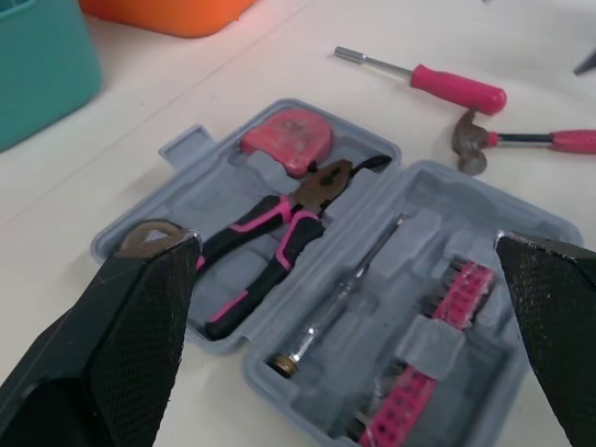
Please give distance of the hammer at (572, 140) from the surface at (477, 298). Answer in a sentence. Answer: Measured in 3D, the distance from the hammer at (572, 140) to the surface at (477, 298) is 7.2 inches.
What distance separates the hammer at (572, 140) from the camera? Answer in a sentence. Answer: The hammer at (572, 140) is at a depth of 13.0 inches.
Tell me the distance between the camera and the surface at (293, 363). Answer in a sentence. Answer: The distance from the camera to the surface at (293, 363) is 8.9 inches.
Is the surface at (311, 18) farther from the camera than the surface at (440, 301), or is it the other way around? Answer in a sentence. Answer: Between the surface at (311, 18) and the surface at (440, 301), the more distant from the lens is the surface at (311, 18).
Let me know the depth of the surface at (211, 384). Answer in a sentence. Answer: The depth of the surface at (211, 384) is 9.2 inches.
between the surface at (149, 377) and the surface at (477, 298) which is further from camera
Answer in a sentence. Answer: Of the surface at (149, 377) and the surface at (477, 298), the one farther from the camera is the surface at (477, 298).
